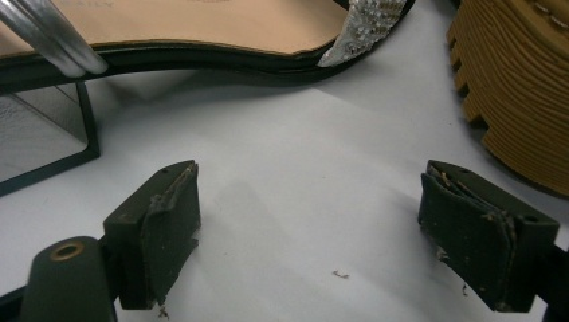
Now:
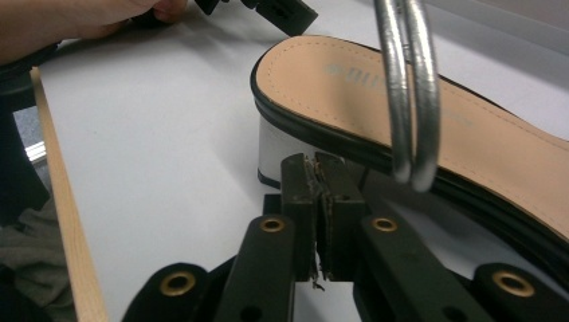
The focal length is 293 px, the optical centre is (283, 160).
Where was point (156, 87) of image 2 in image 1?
out of view
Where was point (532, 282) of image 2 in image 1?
on the gripper
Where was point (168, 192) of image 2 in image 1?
out of view
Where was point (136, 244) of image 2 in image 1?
out of view
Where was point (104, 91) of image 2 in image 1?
out of view
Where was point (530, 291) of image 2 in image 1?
on the gripper
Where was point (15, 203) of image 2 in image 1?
out of view
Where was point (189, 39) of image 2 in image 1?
out of view
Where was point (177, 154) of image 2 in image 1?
out of view
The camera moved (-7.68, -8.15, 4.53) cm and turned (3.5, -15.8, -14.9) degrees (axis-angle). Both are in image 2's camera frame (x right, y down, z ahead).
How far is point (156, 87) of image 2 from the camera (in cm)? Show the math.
In image 1: out of view, so can't triangulate
Depth ≈ 19.7 cm
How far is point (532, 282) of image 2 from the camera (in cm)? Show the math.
In image 1: it moves with the camera, so can't triangulate
Depth ≈ 5.2 cm
